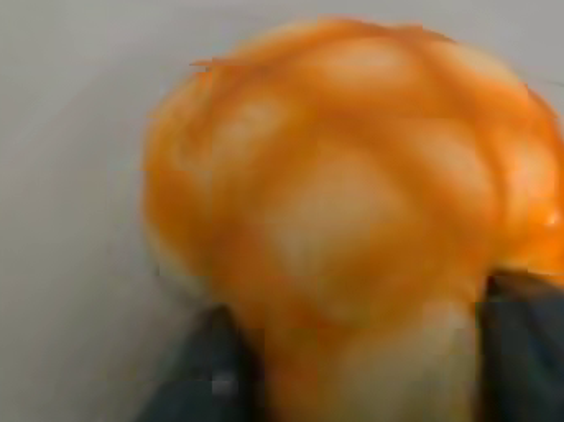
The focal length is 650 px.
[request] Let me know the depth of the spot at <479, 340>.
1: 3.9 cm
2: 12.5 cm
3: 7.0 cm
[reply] 3: 7.0 cm
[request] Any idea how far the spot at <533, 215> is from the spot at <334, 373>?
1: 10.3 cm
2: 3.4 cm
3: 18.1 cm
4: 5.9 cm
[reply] 2: 3.4 cm
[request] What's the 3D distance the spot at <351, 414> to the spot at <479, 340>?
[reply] 1.6 cm.
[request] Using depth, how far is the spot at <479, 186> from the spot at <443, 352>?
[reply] 2.0 cm.
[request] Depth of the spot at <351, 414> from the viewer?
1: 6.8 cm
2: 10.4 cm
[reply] 1: 6.8 cm
